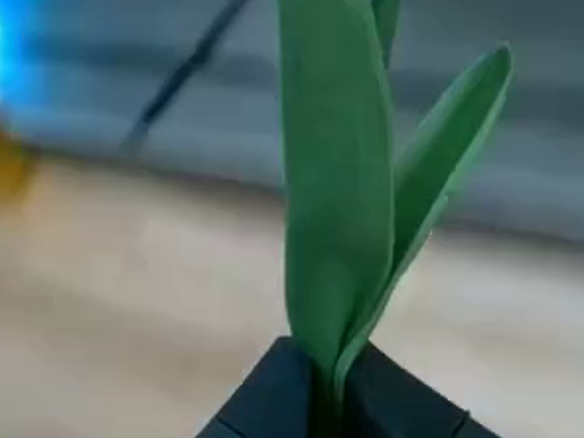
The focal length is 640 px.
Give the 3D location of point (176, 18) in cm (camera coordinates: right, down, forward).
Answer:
(-41.7, -71.5, 233.7)

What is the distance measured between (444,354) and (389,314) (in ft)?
0.15

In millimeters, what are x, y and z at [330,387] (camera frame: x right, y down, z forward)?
(6, 26, 99)

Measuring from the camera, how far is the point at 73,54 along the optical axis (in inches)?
91.91

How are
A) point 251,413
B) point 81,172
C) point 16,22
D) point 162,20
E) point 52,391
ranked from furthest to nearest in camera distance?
point 16,22, point 162,20, point 81,172, point 52,391, point 251,413

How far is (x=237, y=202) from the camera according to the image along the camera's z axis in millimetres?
511

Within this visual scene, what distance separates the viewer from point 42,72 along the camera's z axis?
2.30 metres

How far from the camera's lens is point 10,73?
233.7 centimetres

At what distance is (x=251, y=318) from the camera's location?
0.44m

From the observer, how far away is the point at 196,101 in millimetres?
2006

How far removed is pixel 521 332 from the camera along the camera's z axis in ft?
1.29

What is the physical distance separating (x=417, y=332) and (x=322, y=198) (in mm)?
324

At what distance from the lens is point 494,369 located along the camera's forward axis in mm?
379

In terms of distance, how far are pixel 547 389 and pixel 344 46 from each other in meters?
0.32

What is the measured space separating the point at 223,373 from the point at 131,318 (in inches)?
3.49

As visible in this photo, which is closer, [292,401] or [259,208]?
[292,401]

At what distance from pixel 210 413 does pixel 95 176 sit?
26.3cm

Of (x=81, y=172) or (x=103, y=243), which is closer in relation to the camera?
(x=103, y=243)

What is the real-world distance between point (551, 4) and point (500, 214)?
1.75 m

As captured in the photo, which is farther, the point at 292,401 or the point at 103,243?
the point at 103,243

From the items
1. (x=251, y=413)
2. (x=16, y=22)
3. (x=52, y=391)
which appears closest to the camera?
(x=251, y=413)

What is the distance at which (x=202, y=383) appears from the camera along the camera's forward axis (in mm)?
411

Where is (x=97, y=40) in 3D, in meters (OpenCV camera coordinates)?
(-0.712, -0.649, 2.358)
